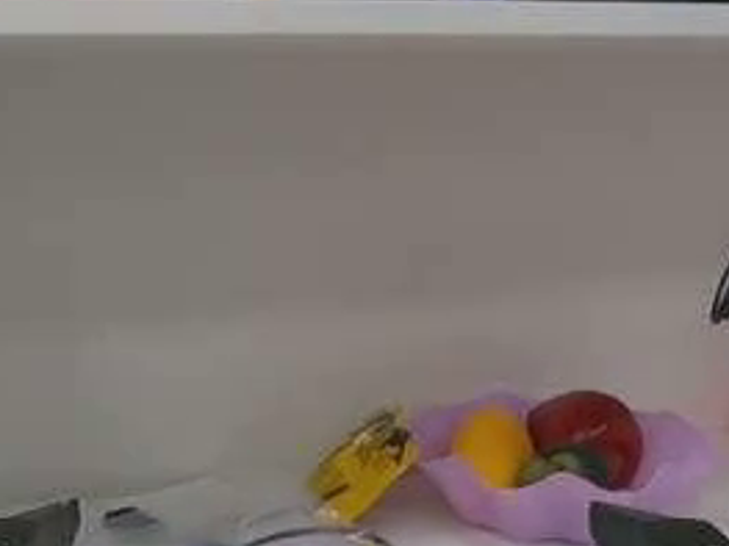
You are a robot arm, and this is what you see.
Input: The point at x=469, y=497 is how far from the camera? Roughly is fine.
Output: roughly 73 cm
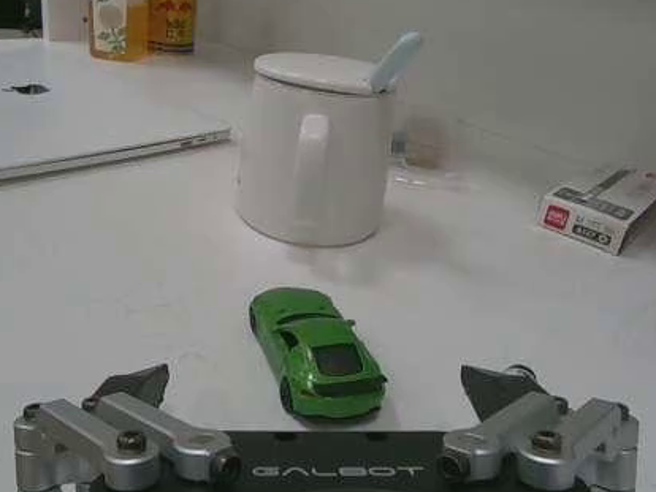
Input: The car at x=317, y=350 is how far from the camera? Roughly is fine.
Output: roughly 23 cm
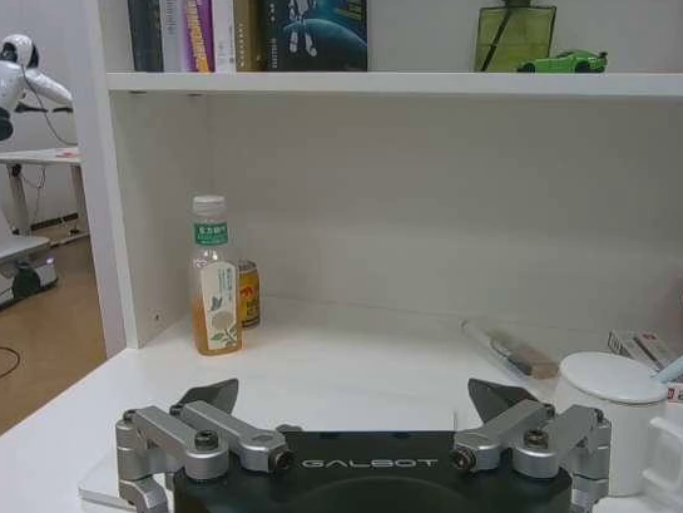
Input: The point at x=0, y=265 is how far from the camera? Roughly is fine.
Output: roughly 254 cm
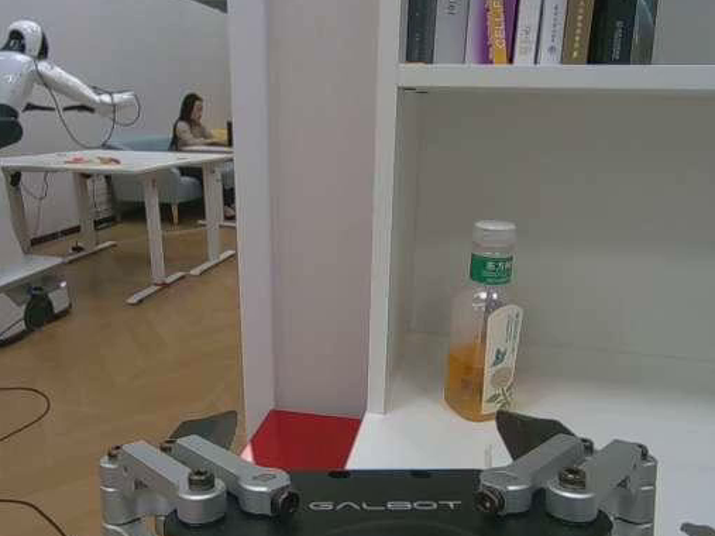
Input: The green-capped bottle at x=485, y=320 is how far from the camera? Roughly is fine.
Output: roughly 54 cm
